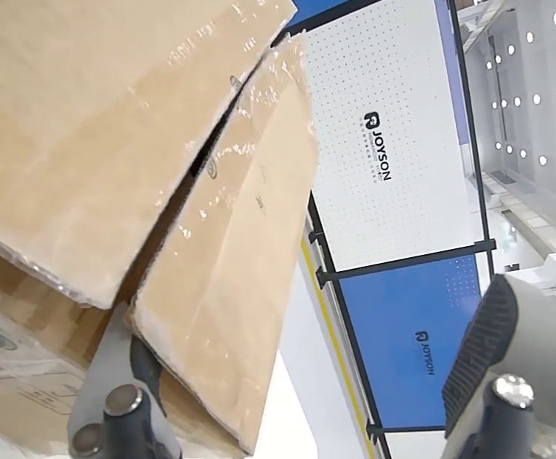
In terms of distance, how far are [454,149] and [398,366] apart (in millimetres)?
1629

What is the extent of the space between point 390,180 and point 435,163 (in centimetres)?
28.8

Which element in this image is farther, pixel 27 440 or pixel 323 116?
pixel 323 116

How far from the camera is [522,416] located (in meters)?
0.063

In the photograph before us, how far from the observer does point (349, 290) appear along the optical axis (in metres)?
2.550

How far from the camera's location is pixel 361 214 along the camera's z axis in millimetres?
2359

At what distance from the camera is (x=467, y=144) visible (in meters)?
1.992

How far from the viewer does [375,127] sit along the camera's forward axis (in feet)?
7.104

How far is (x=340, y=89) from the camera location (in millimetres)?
2180

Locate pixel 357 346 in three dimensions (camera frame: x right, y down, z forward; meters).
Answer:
(0.595, 0.946, 2.654)

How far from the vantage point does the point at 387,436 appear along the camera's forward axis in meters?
2.766

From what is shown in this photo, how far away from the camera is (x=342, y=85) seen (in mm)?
2166

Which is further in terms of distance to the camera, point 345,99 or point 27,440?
point 345,99

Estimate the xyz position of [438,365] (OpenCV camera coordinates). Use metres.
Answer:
(1.163, 1.027, 2.423)

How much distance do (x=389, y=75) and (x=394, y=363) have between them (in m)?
2.001

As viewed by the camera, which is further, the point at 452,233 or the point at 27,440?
the point at 452,233

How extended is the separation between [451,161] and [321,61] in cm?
97.2
